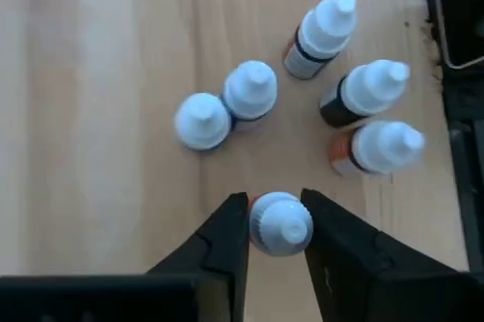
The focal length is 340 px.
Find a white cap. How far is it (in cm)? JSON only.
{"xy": [202, 122], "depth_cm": 9.7}
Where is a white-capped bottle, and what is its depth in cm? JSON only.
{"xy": [250, 85], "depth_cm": 9.9}
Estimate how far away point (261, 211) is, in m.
0.088
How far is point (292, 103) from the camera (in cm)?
14.7
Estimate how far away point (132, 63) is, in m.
0.142
